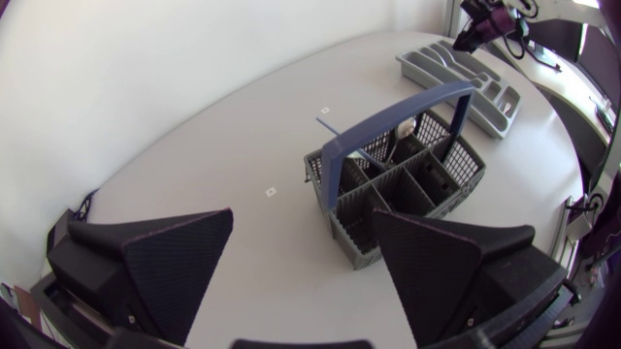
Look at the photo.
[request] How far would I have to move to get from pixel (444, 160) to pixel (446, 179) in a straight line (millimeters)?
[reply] 68 mm or so.
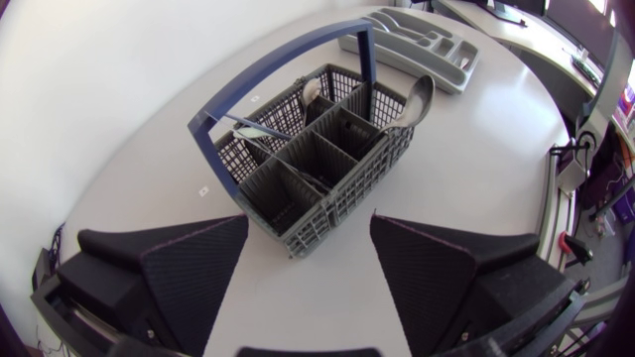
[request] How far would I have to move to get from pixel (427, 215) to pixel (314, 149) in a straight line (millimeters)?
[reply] 186 mm or so.
